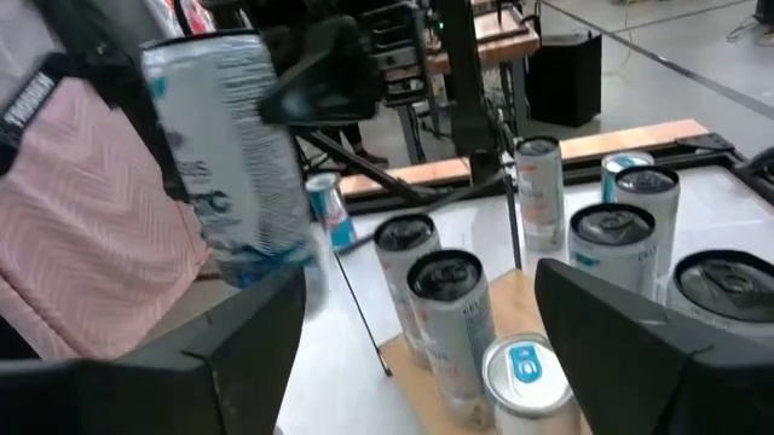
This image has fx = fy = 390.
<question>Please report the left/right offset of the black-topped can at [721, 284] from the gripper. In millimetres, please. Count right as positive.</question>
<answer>+170</answer>
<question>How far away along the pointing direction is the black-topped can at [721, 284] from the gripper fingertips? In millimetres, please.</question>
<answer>87</answer>
